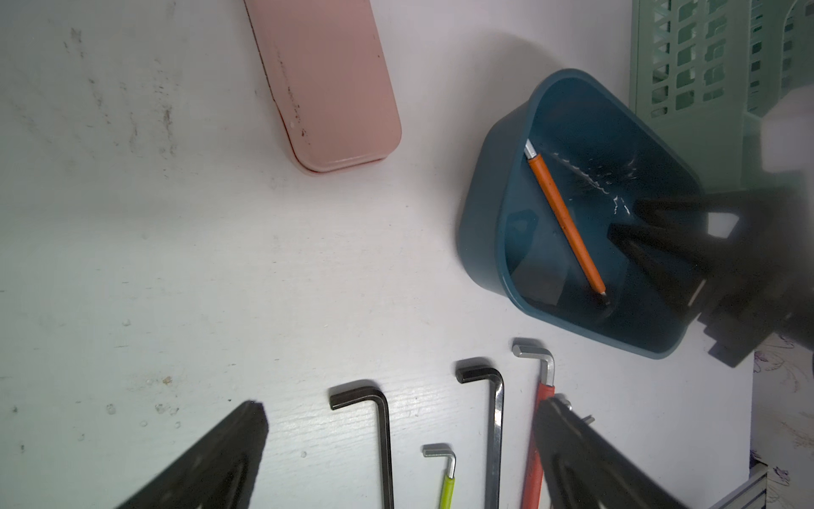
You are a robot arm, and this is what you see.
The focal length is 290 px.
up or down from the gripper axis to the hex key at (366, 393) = down
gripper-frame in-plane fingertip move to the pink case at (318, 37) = 1.9 in left, 4.6 in up
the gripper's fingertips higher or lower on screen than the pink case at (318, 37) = lower
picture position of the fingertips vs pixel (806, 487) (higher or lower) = higher
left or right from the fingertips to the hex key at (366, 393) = left
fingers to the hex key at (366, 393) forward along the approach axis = 3.1 in
